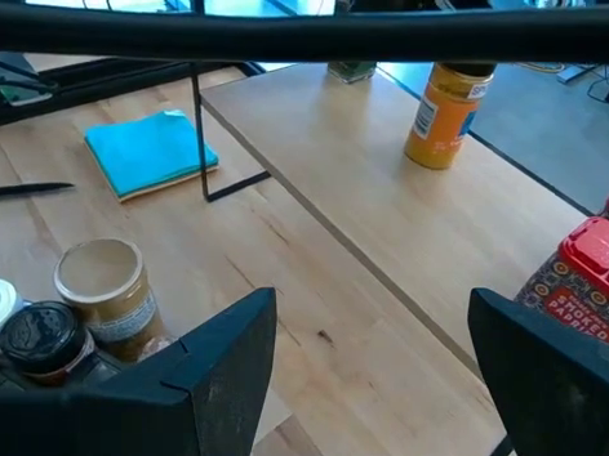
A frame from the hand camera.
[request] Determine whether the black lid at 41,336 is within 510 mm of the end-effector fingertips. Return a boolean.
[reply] True
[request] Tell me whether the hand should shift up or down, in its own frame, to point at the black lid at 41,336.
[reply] Down
